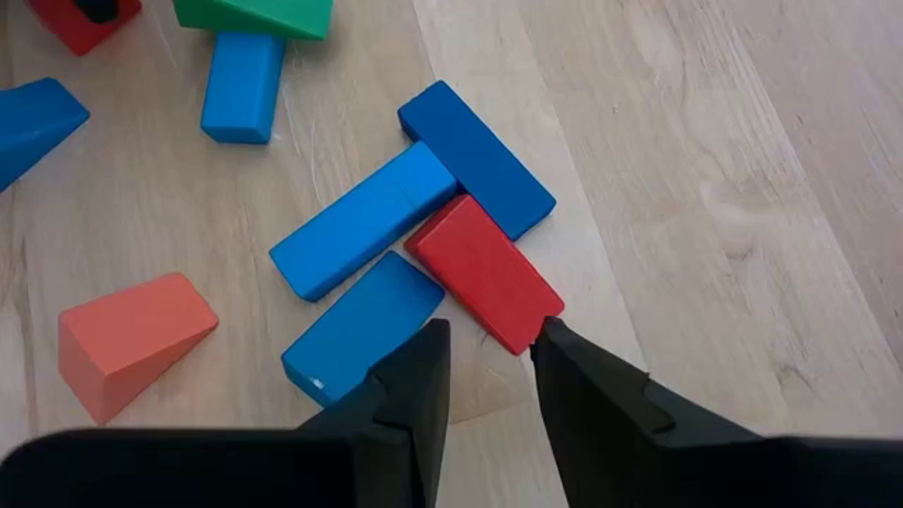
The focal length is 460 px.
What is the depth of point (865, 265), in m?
0.186
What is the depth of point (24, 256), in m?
0.190
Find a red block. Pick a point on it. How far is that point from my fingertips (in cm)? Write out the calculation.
Where the fingertips would meet: at (498, 335), depth ≈ 10.9 cm
Red block: at (459, 244), depth ≈ 16.7 cm
Forward = object depth - fingertip depth = 16.7 - 10.9 = 5.8 cm
Right of the fingertips ≈ -0.9 cm
Down from the fingertips ≈ -2.3 cm
Total distance = √(forward² + right² + down²) = √(5.8² + (-0.9)² + (-2.3)²) = 6.3 cm
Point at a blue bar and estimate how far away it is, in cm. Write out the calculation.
Location: (377, 315)
Edges: (301, 388), (421, 273)
Size in the image = √((421 - 301)² + (388 - 273)²) = 166 px
Real size ≈ 6.0 cm
Distance from the camera = focal length × real size / size in the image = 460 × 6.0 / 166 = 16.6 cm
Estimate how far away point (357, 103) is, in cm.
20.4
